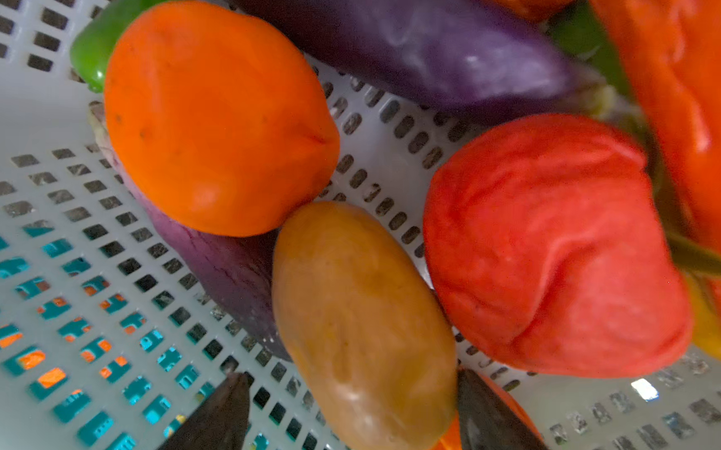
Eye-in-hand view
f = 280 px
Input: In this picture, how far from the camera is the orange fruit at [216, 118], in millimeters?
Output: 80 mm
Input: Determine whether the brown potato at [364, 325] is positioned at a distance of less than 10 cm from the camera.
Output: Yep
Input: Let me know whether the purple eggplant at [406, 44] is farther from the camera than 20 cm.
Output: Nope
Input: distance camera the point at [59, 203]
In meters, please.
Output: 0.14 m
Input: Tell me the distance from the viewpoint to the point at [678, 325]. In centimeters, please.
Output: 7 cm
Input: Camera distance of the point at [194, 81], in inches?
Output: 3 in
